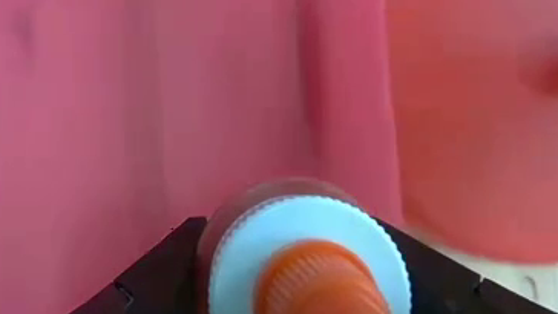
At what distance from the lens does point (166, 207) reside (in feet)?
0.583

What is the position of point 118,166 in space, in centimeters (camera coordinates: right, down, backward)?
(-5.8, 0.3, -17.6)

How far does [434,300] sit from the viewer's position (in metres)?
0.073

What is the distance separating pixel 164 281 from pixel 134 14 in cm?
13.3

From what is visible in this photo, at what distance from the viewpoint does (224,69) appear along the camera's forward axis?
0.601 feet

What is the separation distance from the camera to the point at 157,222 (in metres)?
0.177

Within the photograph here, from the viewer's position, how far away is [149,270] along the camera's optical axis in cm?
7.6

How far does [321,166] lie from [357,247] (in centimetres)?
10.5

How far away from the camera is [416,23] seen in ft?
0.568

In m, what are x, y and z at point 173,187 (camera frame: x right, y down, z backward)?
(-0.038, 0.011, -0.178)

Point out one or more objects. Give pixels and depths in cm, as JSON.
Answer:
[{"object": "orange-capped food coloring bottle", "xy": [311, 293], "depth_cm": 6.6}]

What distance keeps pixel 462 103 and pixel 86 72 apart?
0.132m

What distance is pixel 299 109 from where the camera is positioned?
0.186 metres

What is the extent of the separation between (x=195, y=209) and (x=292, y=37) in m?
0.073

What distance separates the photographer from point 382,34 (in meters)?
0.169
